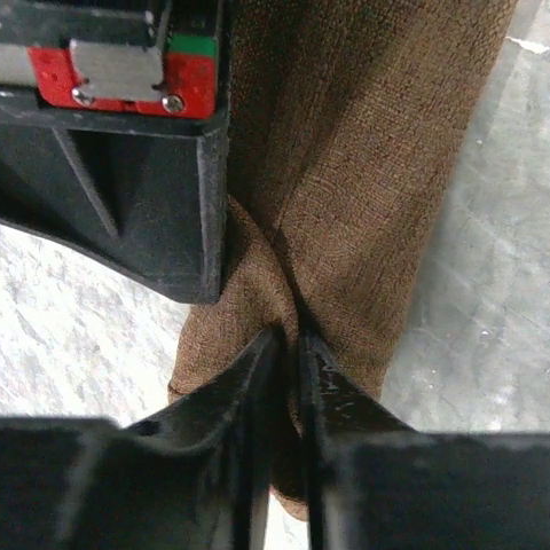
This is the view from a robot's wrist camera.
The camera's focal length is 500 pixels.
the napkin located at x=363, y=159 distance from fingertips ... 6 centimeters
